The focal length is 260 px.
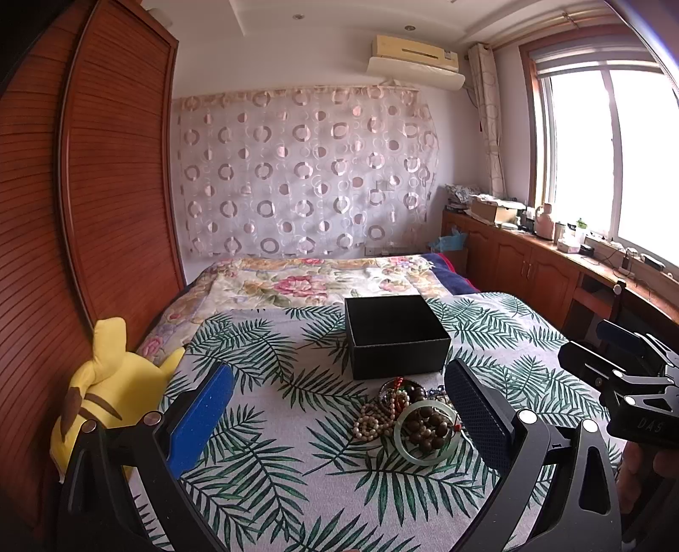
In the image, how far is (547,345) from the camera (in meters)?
0.35

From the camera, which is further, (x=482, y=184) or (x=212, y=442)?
(x=482, y=184)

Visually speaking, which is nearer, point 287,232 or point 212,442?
point 212,442

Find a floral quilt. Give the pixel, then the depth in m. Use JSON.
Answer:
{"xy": [323, 280], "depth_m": 1.333}

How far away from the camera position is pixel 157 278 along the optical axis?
99.9cm

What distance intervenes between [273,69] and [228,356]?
2320 mm

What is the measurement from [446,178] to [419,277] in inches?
52.78

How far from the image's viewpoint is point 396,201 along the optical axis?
214.6cm

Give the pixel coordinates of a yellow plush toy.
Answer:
(110,395)

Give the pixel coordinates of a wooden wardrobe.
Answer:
(85,191)

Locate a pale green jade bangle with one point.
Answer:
(425,457)

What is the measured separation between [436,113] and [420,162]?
1.758ft

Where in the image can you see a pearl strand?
[374, 421]

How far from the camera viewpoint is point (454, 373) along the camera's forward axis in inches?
3.82

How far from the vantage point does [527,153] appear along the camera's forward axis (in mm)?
1466

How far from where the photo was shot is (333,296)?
1161 millimetres

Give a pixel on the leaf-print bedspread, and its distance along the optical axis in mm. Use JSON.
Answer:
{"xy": [272, 467], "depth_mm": 208}

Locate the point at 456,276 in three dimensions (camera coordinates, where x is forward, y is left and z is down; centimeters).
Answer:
(134.7, -65.1, -7.0)

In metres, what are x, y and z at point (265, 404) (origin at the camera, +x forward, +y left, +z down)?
(0.287, 0.089, 0.139)

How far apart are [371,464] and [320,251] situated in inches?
83.25

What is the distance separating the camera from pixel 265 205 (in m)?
2.03

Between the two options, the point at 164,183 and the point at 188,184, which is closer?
the point at 164,183

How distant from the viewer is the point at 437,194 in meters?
2.18
